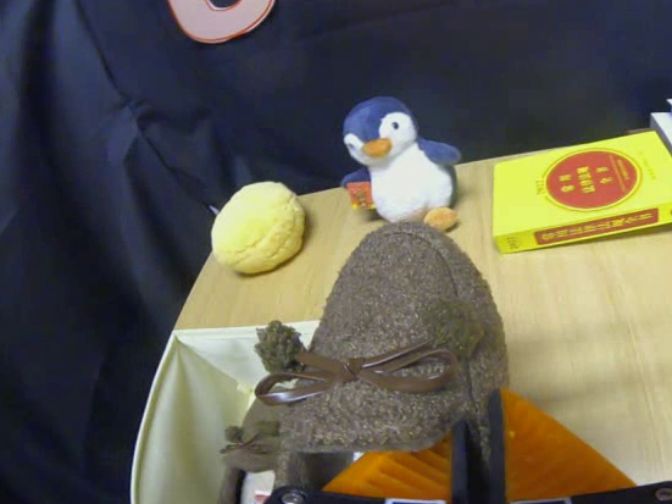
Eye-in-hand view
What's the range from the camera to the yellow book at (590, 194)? 41.3 cm.
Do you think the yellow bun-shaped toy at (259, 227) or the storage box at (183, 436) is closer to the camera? The storage box.
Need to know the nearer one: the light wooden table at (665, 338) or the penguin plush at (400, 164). The light wooden table.
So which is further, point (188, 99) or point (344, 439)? Point (188, 99).
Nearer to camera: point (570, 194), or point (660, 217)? Point (660, 217).
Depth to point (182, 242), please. 107.9 cm.
